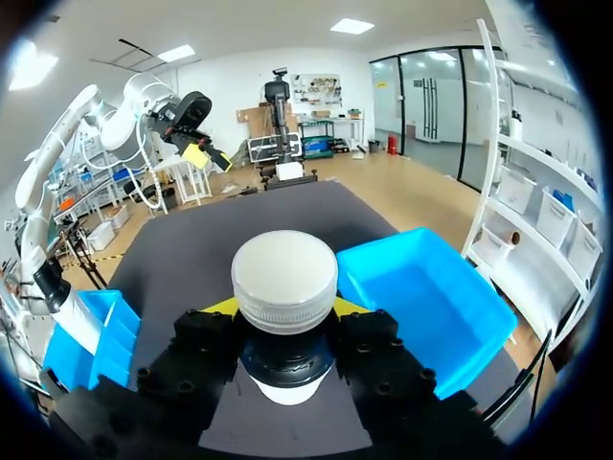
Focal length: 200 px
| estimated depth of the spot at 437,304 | 0.2 meters |
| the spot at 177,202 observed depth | 2.7 meters |
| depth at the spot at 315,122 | 3.7 meters |
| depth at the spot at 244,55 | 3.0 meters |
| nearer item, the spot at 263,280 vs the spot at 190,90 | the spot at 263,280 |
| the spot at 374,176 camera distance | 2.8 meters |
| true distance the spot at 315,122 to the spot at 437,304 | 4.2 meters |
